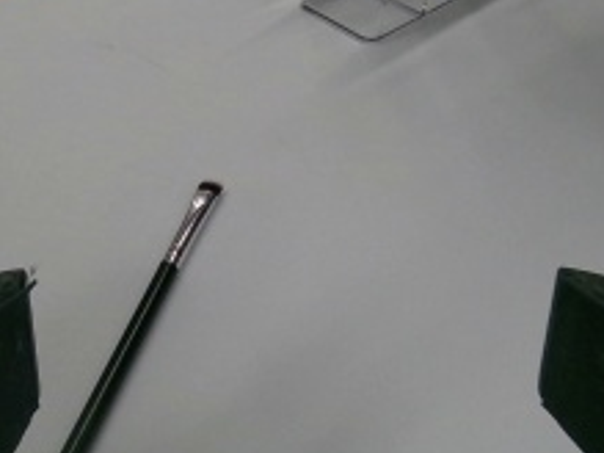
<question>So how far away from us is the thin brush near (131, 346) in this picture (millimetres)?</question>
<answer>197 mm</answer>
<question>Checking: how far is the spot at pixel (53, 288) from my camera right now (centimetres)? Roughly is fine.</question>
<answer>22 cm</answer>
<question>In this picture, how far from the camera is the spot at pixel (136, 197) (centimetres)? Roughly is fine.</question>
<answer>25 cm</answer>
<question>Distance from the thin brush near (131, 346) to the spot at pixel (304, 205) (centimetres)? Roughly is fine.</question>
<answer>9 cm</answer>
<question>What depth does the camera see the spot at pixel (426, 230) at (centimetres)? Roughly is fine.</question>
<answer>25 cm</answer>
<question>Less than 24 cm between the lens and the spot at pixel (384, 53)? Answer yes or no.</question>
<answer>no</answer>
